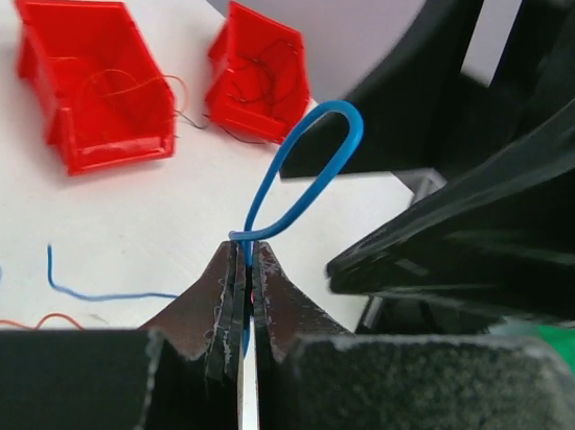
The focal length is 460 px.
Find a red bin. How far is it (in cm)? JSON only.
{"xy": [87, 66], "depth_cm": 53.3}
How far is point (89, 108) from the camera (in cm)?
51.1
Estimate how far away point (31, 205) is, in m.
0.428
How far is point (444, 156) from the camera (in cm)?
21.8
